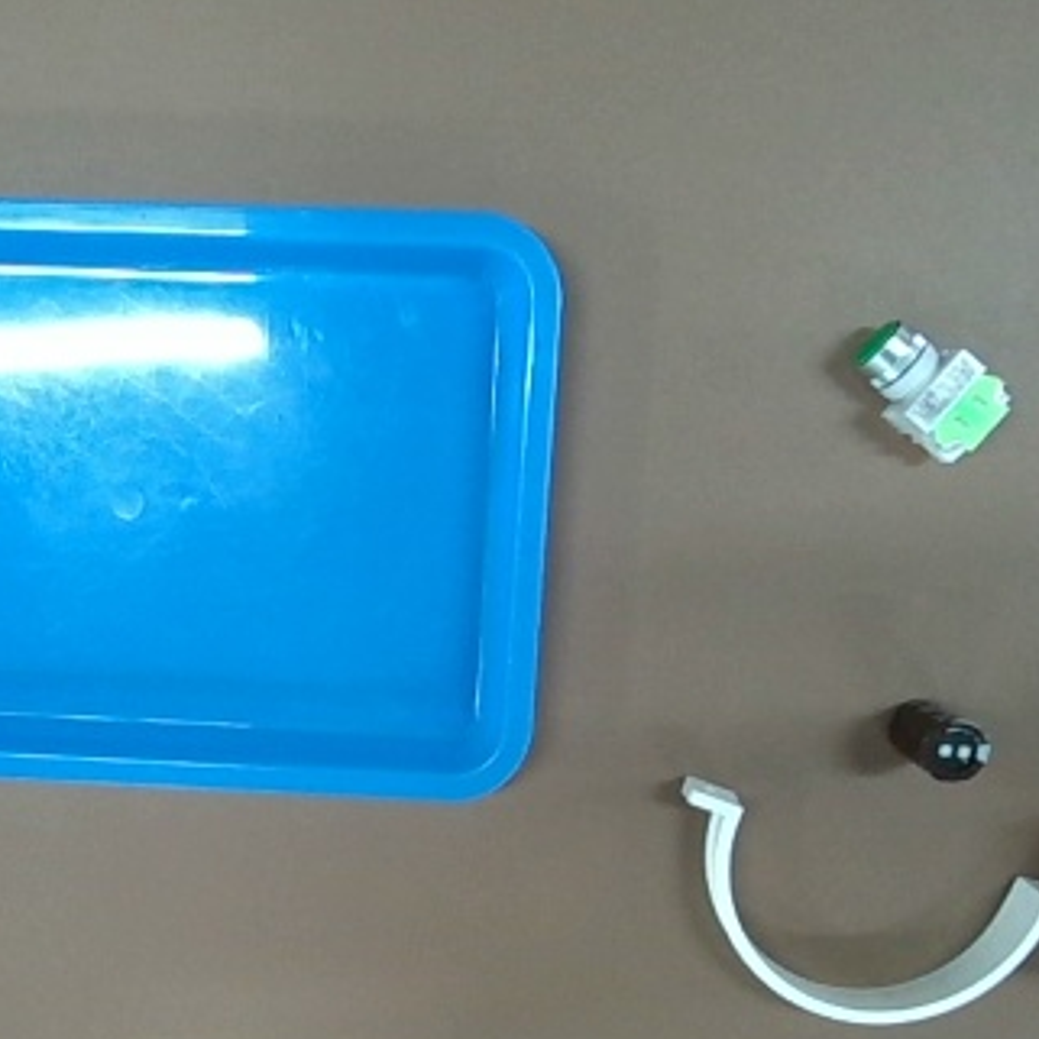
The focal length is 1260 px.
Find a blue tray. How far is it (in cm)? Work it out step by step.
Position in the image: (186, 477)
Edge pixels: (178, 785), (191, 209)
Span in pixels = √((191 − 178)² + (785 − 209)²) = 576 px
Actual span ≈ 26.1 cm
Depth = focal length × actual span / span in pixels = 1260 × 26.1 / 576 = 57.1 cm
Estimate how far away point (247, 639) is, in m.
0.609
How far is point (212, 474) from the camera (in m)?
0.594
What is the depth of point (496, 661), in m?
0.586
